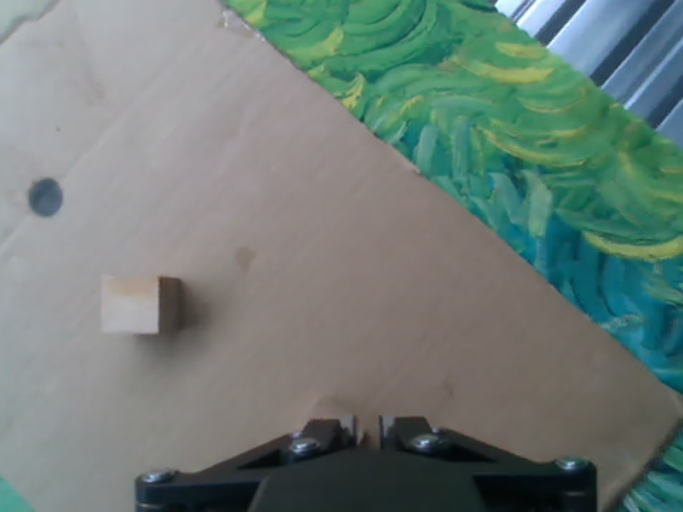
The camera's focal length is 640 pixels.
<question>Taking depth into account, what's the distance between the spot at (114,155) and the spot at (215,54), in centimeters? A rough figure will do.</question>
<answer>It comes to 8 cm.</answer>
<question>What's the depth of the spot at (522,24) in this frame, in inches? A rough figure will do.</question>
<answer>It's 15 in away.</answer>
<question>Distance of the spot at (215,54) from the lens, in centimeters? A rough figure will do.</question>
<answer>39 cm.</answer>
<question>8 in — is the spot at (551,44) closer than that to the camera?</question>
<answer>nope</answer>
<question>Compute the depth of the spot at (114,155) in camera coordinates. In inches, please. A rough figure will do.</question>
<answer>Somewhere near 15 in.</answer>
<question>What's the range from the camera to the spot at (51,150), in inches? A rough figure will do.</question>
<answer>Approximately 15 in.</answer>
